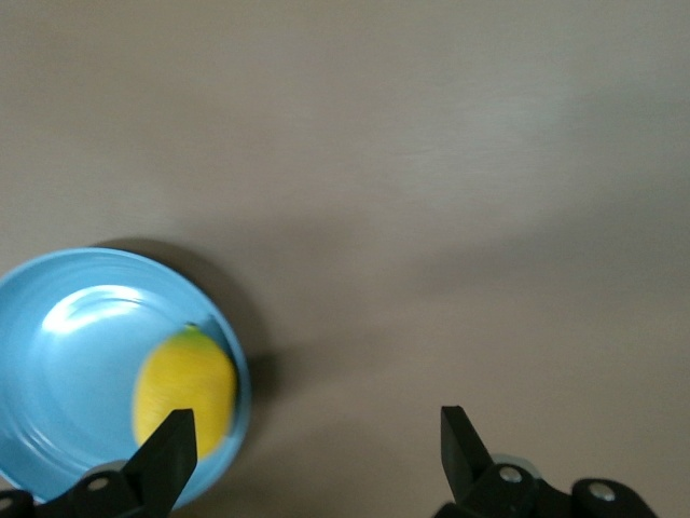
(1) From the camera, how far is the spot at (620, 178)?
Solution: Around 29 centimeters.
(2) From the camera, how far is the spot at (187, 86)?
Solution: Around 27 centimeters.
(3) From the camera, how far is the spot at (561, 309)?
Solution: Around 30 centimeters.
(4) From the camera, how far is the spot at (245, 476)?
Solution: Around 32 centimeters.
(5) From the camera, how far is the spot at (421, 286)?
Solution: Around 30 centimeters.
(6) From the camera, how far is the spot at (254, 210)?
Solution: Around 29 centimeters.
